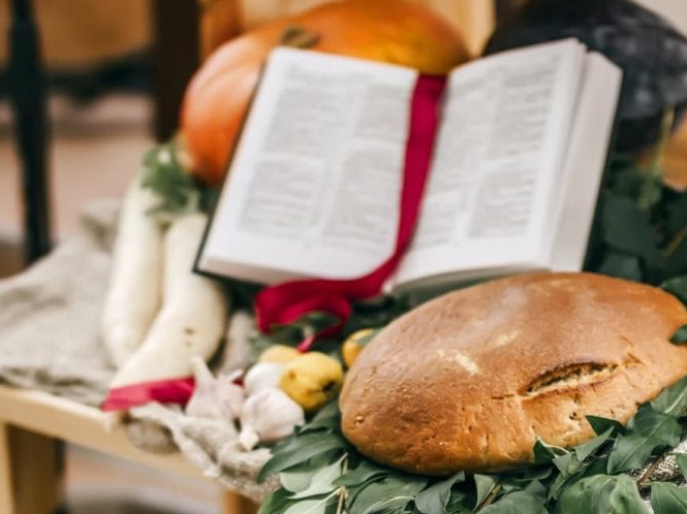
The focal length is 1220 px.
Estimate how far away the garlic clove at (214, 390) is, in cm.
80.3
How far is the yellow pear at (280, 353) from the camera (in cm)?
81.9
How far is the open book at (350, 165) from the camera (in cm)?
88.4
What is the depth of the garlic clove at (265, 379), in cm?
79.0
